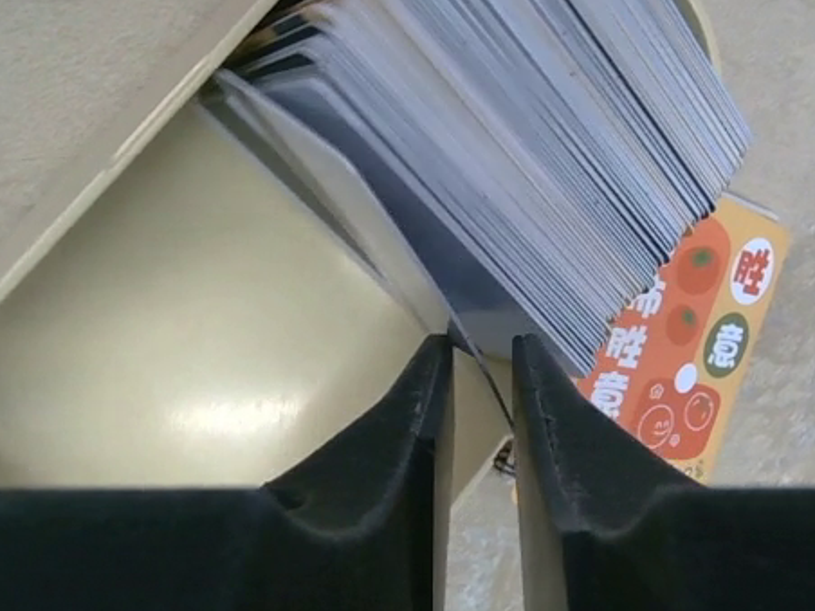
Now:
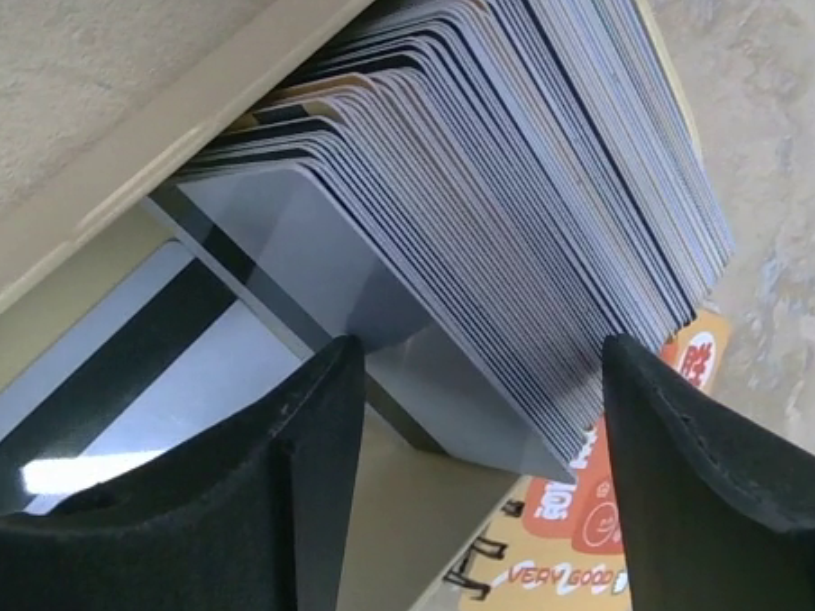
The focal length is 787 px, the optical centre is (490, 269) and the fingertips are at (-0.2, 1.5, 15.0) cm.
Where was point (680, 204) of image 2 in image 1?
[682, 88]
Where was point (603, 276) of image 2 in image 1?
[607, 167]
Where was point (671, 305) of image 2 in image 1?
[683, 193]
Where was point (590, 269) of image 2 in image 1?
[593, 160]
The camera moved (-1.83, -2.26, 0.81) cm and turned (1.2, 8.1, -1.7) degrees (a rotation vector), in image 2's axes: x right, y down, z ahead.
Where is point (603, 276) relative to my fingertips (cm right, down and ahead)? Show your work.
Match in image 1: (607, 167)
Lens distortion: small
With the camera's turn undone = (607, 167) rotated by (-1.2, -8.1, 1.7) degrees = (497, 187)
Parallax in x = 497 - 603 = -106 px
Pixels from centre = 497 - 490 = 7 px
Depth = (focal length * move right - pixels from centre * move ahead) / parallax = (787 * (-1.83) - 7 * 0.81) / (-106) = (-1440.21 - 5.67) / (-106) = -1445.88 / (-106) = 13.6 cm
Right of the camera = (x - centre x) * depth / focal length = (603 - 490) * 13.6 / 787 = 2.0 cm
Down from the camera = (y - centre y) * depth / focal length = (276 - 269) * 13.6 / 787 = 0.1 cm
Offset = (right, down, depth) - fingertips = (2.0, 0.1, 13.6) - (-0.2, 1.5, 15.0) = (2.2, -1.4, -1.4) cm
Between the fingers? no
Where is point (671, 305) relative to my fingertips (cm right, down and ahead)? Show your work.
Match in image 1: (683, 193)
Lens distortion: small
With the camera's turn undone = (683, 193) rotated by (-1.2, -8.1, 1.7) degrees = (570, 215)
Parallax in x = 570 - 671 = -101 px
Pixels from centre = 570 - 490 = 80 px
Depth = (focal length * move right - pixels from centre * move ahead) / parallax = (787 * (-1.83) - 80 * 0.81) / (-101) = (-1440.21 - 64.8) / (-101) = -1505.01 / (-101) = 14.9 cm
Right of the camera = (x - centre x) * depth / focal length = (671 - 490) * 14.9 / 787 = 3.4 cm
Down from the camera = (y - centre y) * depth / focal length = (305 - 269) * 14.9 / 787 = 0.7 cm
Offset = (right, down, depth) - fingertips = (3.4, 0.7, 14.9) - (-0.2, 1.5, 15.0) = (3.6, -0.8, -0.1) cm
Between the fingers? maybe
